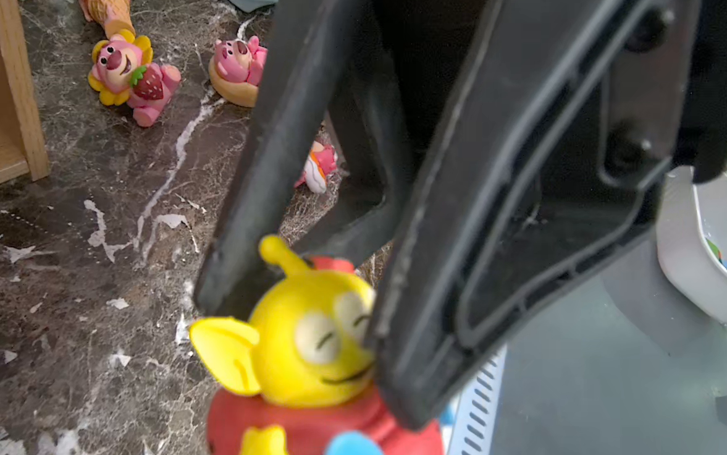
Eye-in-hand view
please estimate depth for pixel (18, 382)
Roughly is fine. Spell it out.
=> Twenty-one centimetres
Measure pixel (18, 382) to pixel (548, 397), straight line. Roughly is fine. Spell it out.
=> Forty-four centimetres
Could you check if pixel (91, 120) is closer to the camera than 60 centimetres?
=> Yes
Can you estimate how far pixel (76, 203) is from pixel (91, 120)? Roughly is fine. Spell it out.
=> Seven centimetres
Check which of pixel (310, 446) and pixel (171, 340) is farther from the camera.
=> Pixel (171, 340)
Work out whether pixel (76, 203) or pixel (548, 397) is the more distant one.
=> Pixel (548, 397)
